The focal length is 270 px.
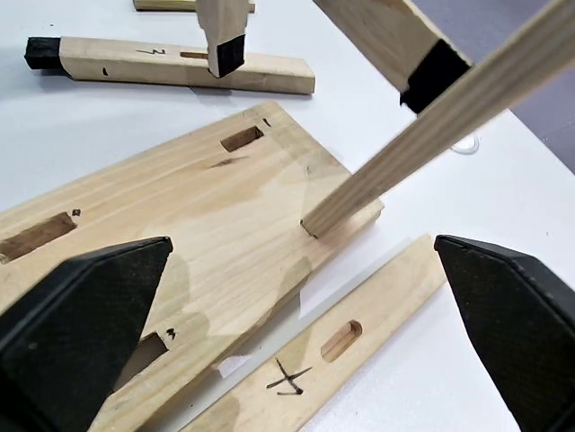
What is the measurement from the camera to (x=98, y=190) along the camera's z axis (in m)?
0.177

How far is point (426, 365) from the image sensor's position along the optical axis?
0.187m

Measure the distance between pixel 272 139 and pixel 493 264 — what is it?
0.629ft

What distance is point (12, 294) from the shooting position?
14.0 cm

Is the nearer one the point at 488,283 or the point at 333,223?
the point at 488,283

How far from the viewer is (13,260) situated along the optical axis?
0.149 m

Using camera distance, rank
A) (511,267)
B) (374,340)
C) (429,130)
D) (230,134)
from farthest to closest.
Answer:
(230,134) → (374,340) → (429,130) → (511,267)

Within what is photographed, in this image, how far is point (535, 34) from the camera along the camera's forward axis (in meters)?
0.077

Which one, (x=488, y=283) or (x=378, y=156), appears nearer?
(x=488, y=283)

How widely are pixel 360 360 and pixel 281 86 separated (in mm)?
261

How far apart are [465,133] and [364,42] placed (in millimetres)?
61

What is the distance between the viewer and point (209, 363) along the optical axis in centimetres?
14.5

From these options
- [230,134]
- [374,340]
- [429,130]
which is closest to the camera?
[429,130]

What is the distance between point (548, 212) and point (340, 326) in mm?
281

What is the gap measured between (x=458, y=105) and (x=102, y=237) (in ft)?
0.632

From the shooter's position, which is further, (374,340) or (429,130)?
(374,340)

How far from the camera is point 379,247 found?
0.227 m

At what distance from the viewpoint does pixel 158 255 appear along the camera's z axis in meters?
0.089

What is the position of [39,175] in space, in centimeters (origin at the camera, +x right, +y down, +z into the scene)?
(-18.5, -3.8, 19.5)

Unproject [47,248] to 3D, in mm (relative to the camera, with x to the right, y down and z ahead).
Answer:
(-143, 11, 155)

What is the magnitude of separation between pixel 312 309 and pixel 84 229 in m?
0.151

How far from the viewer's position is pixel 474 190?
28.3cm

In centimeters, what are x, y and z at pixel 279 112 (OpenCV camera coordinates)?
(-1.6, -10.4, 24.3)
